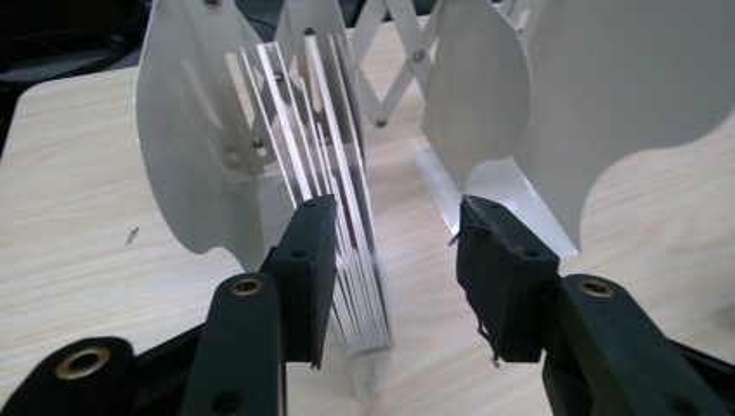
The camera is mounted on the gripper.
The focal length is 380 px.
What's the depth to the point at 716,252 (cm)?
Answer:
Looks like 28.5 cm.
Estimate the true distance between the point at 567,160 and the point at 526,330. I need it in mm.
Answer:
The distance is about 230 mm.
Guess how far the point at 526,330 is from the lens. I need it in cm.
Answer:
7.9 cm from the camera.
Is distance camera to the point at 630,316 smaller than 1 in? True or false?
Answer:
false
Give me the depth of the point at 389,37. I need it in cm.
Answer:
43.9 cm or so.
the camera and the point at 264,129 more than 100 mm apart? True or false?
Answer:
true
